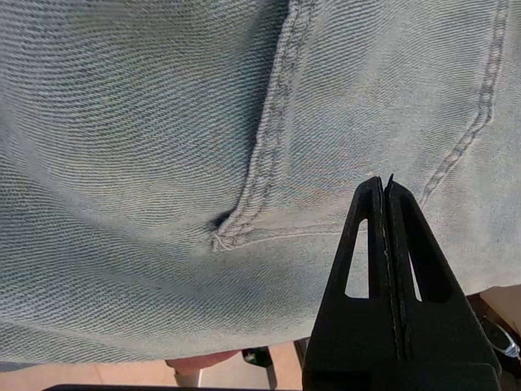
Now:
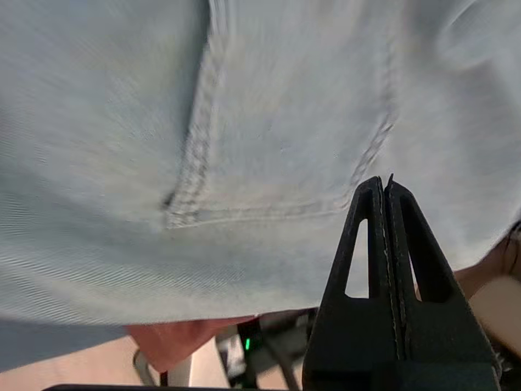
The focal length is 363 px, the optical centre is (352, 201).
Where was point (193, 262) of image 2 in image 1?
[240, 288]
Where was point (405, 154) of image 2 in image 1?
[491, 162]
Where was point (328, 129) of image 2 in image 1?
[413, 131]
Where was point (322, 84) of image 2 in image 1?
[416, 75]
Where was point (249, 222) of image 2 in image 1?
[306, 238]
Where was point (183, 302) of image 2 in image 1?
[227, 335]
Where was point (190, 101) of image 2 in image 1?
[258, 97]
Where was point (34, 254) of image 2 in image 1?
[50, 300]
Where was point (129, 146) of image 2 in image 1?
[178, 159]
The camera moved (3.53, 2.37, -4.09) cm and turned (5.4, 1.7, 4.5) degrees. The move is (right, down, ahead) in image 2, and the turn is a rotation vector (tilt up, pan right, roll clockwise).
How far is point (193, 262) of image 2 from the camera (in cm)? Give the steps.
In image 1: (240, 288)
Lens distortion: small
With the camera's turn undone = (240, 288) rotated by (-5.4, -1.7, -4.5) degrees = (233, 336)
Shift in y = 336 − 262 = 74 px
Pixels from centre = 336 − 201 = 135 px
Depth = (focal length × move down − pixels from centre × move ahead) ÷ shift = (363 × 2.37 − 135 × (-4.09)) ÷ 74 = (860.31 − (-552.15)) ÷ 74 = 1412.46 ÷ 74 = 19.1 cm
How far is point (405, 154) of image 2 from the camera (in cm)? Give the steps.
In image 1: (491, 162)
Lens distortion: small
With the camera's turn undone = (491, 162) rotated by (-5.4, -1.7, -4.5) degrees = (476, 186)
Shift in x = 476 − 405 = 71 px
Pixels from centre = 476 − 352 = 124 px
Depth = (focal length × move right − pixels from centre × move ahead) ÷ shift = (363 × 3.53 − 124 × (-4.09)) ÷ 71 = (1281.39 − (-507.16)) ÷ 71 = 1788.55 ÷ 71 = 25.2 cm
